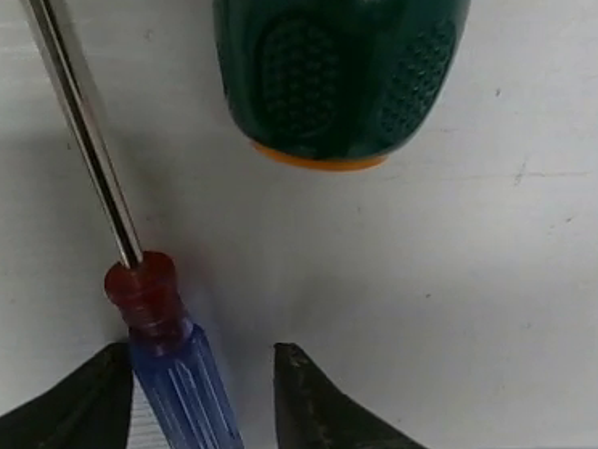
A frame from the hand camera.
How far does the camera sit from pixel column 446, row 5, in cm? 8.4
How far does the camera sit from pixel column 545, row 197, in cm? 14.2
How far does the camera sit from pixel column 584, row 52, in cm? 12.4
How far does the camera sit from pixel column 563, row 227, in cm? 14.8
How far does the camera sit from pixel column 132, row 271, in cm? 12.3
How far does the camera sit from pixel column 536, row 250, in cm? 15.0
